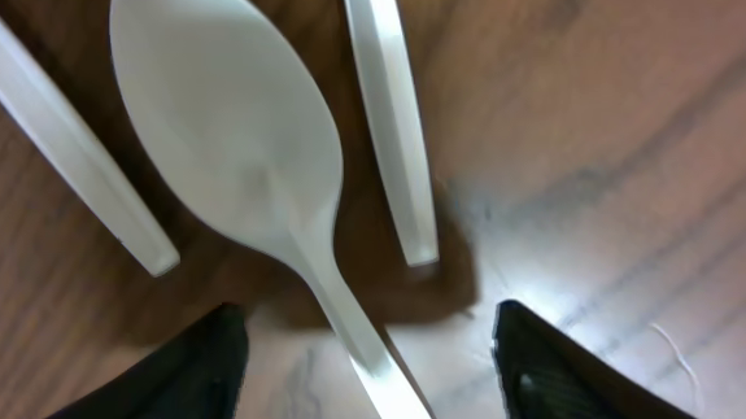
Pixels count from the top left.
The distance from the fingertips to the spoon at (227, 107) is 2.3 inches.
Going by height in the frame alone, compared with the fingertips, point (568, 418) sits lower.
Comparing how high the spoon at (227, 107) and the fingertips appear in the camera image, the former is higher.
